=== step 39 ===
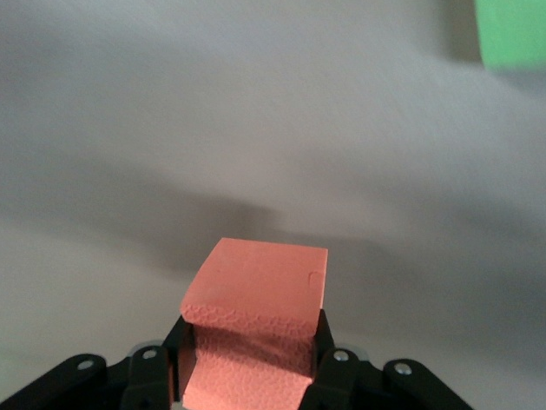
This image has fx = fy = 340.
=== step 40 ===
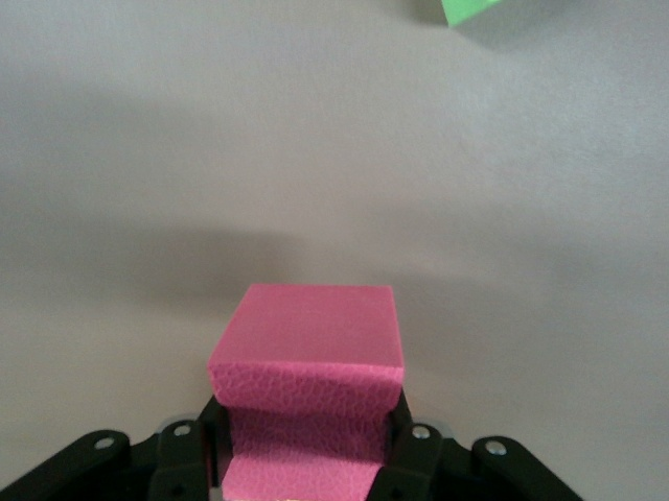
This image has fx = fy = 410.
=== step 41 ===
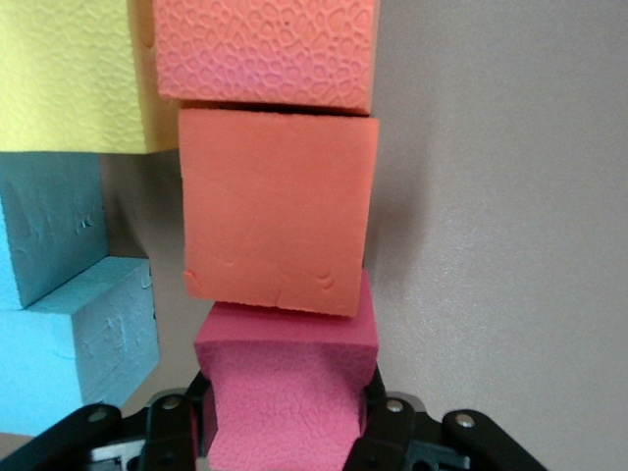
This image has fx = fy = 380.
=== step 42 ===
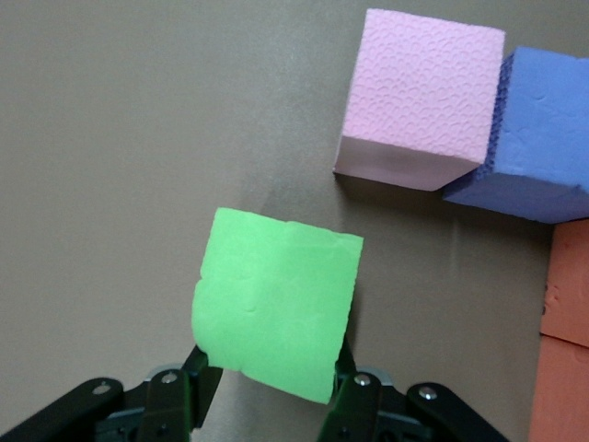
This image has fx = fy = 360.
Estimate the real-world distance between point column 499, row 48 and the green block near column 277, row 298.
13.9 centimetres
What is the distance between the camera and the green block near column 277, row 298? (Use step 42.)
12.9 centimetres
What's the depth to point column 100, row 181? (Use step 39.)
24.0 centimetres
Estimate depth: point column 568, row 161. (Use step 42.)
14.5 centimetres
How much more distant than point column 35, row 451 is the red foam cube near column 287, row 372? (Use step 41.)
3.4 centimetres
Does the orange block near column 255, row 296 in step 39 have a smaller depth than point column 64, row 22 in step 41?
No
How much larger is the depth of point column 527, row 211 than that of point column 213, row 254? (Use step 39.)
6.0 centimetres
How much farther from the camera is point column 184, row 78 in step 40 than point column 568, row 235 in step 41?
8.9 centimetres
